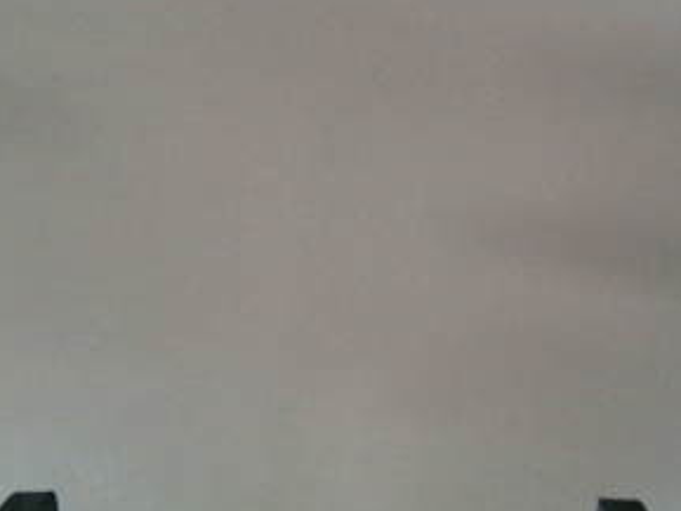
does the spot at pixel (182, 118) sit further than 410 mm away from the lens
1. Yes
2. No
1.
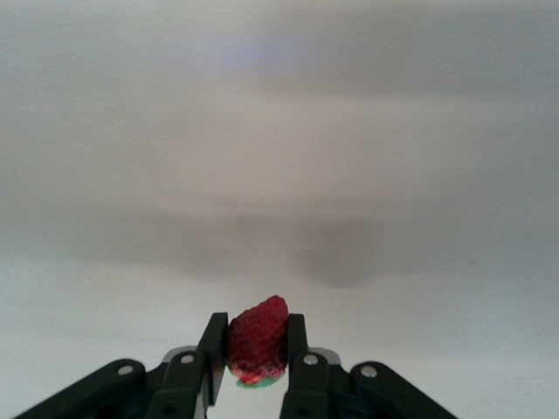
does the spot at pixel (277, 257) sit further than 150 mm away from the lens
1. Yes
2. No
1.
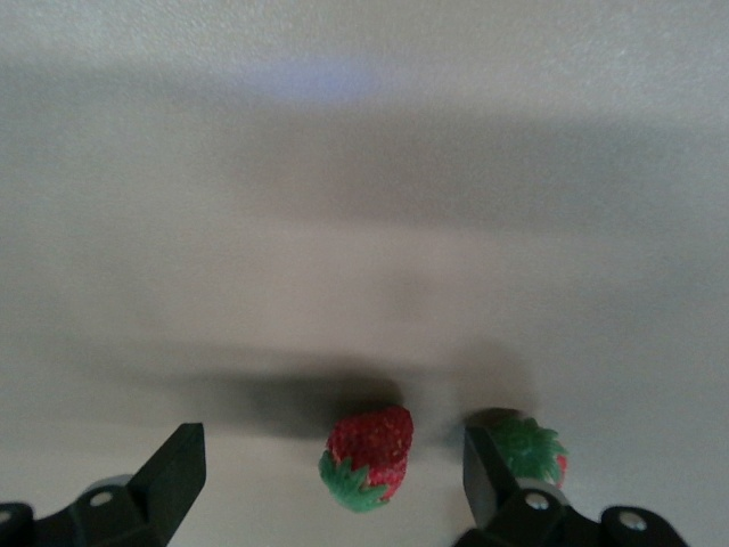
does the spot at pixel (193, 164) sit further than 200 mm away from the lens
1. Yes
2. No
2.
